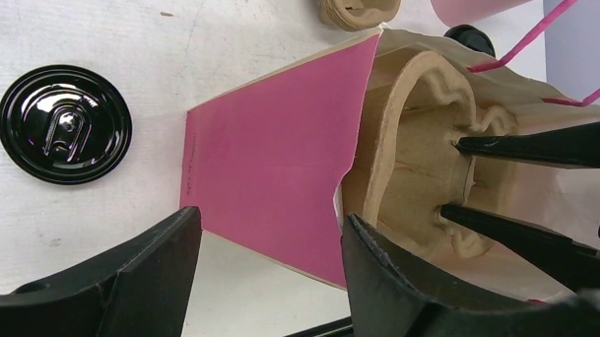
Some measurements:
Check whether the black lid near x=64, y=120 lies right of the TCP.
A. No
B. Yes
A. No
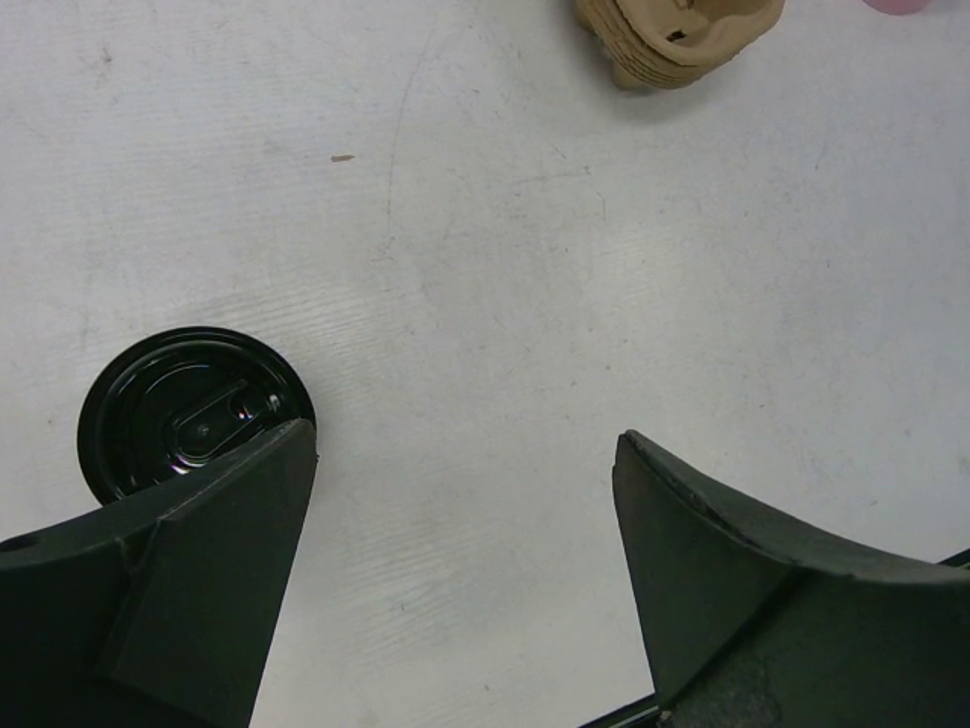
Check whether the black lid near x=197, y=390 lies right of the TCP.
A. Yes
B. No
B. No
